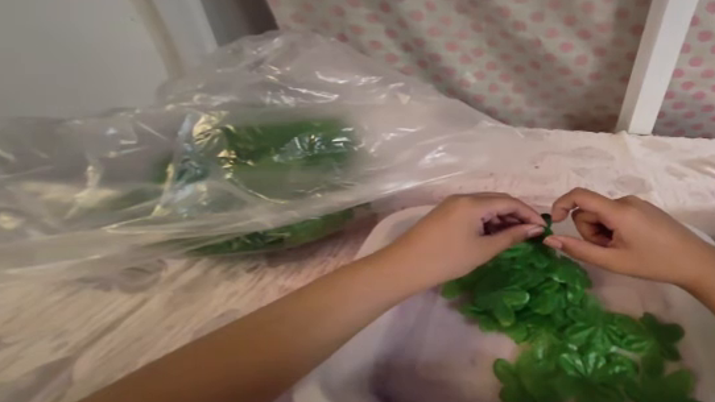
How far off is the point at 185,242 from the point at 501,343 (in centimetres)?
26.8

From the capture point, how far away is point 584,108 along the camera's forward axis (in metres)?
0.737

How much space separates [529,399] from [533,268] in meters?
0.112

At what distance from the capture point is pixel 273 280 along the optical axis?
444 mm

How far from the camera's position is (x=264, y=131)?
0.364m

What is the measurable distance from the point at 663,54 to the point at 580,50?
0.160 m

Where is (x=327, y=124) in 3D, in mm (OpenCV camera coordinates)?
(-22, -83, 367)

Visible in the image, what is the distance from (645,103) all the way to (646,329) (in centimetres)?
52.1

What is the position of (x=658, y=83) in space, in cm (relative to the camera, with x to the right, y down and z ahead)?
(47.2, -25.3, 53.7)

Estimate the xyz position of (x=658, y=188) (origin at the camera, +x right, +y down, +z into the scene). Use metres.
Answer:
(0.380, -0.013, 0.450)

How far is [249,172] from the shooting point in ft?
1.158

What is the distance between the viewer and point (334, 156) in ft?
1.174

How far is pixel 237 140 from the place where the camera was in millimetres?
365

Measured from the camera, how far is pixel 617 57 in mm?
605

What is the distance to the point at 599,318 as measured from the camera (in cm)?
29.7

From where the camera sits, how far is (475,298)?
13.34 inches
